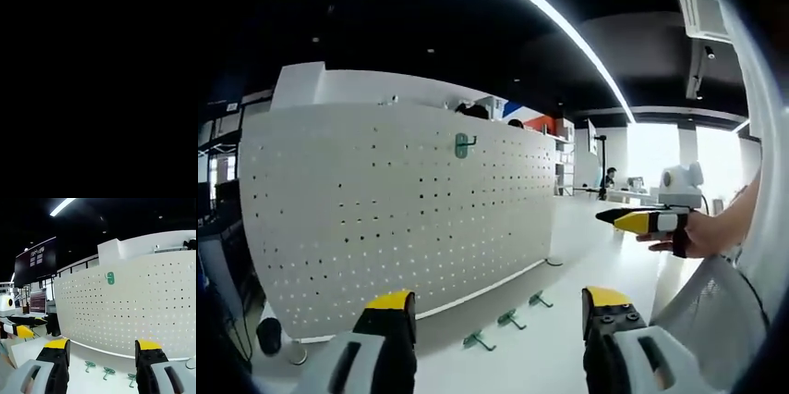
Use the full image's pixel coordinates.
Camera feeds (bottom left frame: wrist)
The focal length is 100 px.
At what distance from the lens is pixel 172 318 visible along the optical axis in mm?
237

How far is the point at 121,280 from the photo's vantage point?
1.067 feet

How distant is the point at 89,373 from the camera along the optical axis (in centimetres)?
26.7

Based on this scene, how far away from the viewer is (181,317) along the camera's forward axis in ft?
0.719

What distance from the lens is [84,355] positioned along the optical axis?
384mm

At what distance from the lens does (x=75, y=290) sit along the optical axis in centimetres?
46.0

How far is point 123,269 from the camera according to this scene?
1.037 ft

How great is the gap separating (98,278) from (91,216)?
234.0cm

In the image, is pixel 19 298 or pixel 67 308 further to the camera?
pixel 19 298

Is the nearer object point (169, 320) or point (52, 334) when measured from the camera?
point (169, 320)

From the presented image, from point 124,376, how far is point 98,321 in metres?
0.240

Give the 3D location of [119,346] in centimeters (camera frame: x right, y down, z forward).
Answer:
(8.3, 20.1, 35.4)

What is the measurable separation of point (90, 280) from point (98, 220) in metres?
2.413

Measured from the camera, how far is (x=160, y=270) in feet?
0.815

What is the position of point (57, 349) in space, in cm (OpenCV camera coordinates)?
(-3.6, 4.8, 7.6)

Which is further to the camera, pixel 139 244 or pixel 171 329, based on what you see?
pixel 139 244

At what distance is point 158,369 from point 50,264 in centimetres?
81.4
